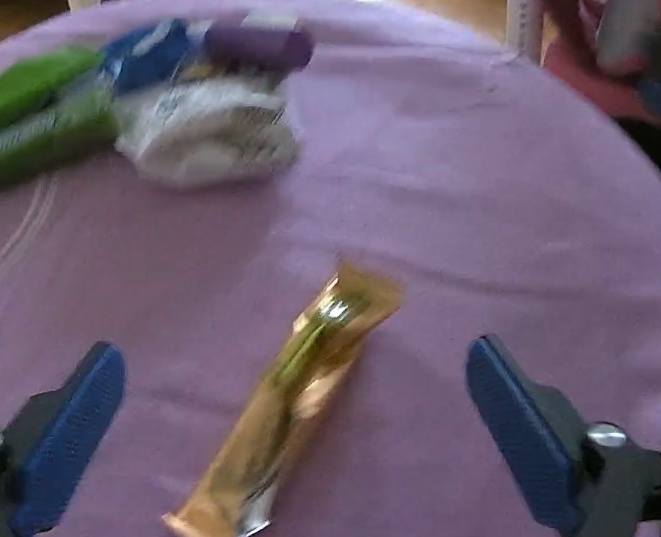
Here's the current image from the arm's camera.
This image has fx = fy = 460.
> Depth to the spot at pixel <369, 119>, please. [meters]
Roughly 0.235 m from the viewpoint.
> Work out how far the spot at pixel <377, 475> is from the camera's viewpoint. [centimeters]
That's 13.3 cm.
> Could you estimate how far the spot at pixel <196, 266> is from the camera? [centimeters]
I'd say 17.5 cm.
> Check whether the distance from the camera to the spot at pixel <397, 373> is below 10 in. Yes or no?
Yes
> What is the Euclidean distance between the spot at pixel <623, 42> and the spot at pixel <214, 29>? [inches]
Somewhere around 24.4 in.
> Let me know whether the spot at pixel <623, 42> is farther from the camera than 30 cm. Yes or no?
Yes
